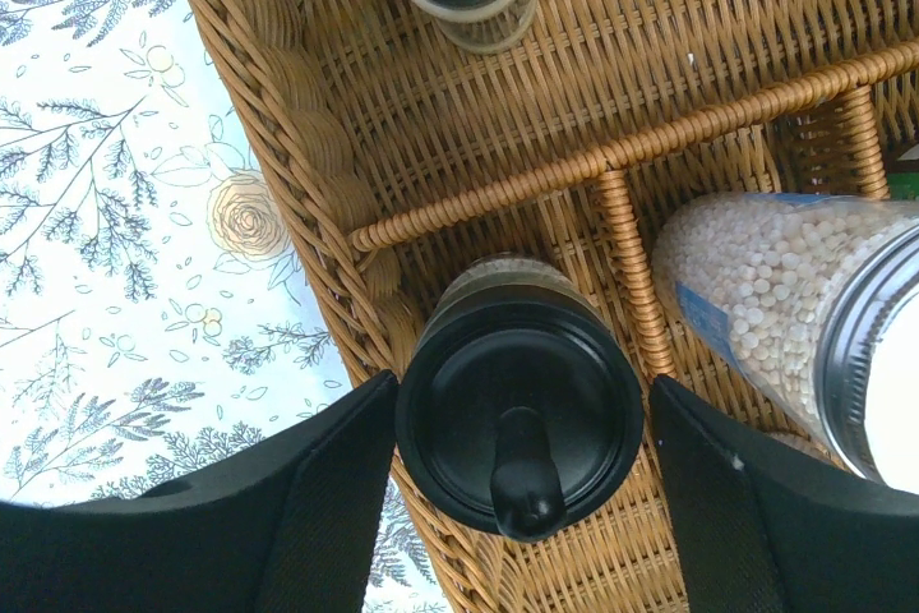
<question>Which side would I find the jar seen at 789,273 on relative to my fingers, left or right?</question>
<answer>The answer is right.</answer>
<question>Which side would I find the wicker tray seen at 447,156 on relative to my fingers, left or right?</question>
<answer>The answer is left.</answer>
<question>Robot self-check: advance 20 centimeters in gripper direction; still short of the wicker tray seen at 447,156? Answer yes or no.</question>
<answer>No</answer>
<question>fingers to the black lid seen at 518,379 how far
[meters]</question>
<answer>approx 0.022 meters</answer>
